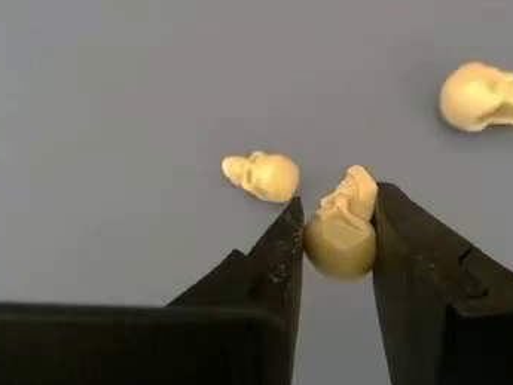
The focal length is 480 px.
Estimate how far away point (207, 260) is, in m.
0.153
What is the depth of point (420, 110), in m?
0.171
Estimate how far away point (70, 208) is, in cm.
16.1
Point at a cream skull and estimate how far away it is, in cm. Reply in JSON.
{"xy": [486, 100], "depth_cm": 15.3}
